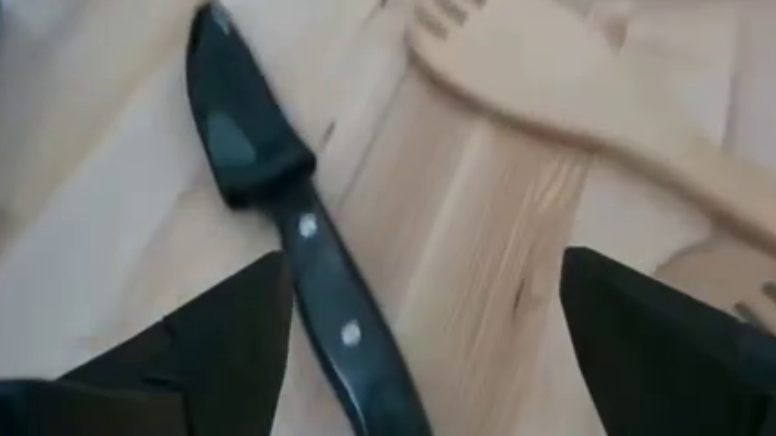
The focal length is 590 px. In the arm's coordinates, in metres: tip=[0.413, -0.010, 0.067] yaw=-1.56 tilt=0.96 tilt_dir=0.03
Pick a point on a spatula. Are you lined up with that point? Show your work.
Spatula: pixel (501, 44)
Spot straight below the gripper: (423, 389)
Offset right in the image ~ 0.036 m
Offset up in the image ~ 0.134 m
Image right, in the arm's axes = (cos(yaw), sin(yaw)) = (cos(-1.56), sin(-1.56)) = (0.011, -1.000)
Image up, in the arm's axes = (-sin(yaw), cos(yaw)) = (1.000, 0.011)
Move = offset right * image right + offset up * image up = 0.036 * (0.011, -1.000) + 0.134 * (1.000, 0.011) = (0.134, -0.035) m
New position = tip + move = (0.413, -0.010) + (0.134, -0.035) = (0.547, -0.045) m
Length of the move = sqrt(0.134**2 + (-0.035)**2) = 0.138 m
Lined up (within 0.02 m)? 0.138 >= 0.02, so no
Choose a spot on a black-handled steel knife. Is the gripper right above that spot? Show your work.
Black-handled steel knife: pixel (261, 160)
Spot straight below the gripper: (423, 389)
Offset right in the image ~ -0.053 m
Offset up in the image ~ 0.072 m
Image right, in the arm's axes = (cos(yaw), sin(yaw)) = (cos(-1.56), sin(-1.56)) = (0.011, -1.000)
Image up, in the arm's axes = (-sin(yaw), cos(yaw)) = (1.000, 0.011)
Move = offset right * image right + offset up * image up = -0.053 * (0.011, -1.000) + 0.072 * (1.000, 0.011) = (0.071, 0.054) m
New position = tip + move = (0.413, -0.010) + (0.071, 0.054) = (0.484, 0.044) m
Length of the move = sqrt(0.071**2 + 0.054**2) = 0.089 m
Lined up (within 0.02 m)? 0.089 >= 0.02, so no
